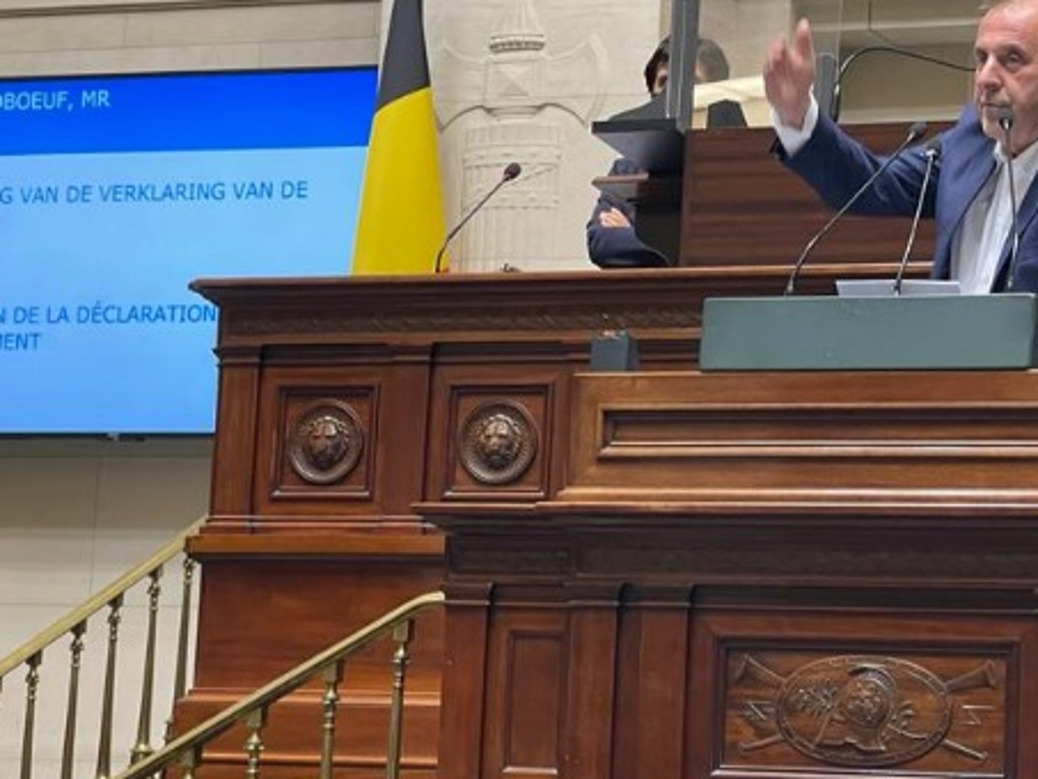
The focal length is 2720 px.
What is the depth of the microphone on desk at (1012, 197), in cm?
459.0
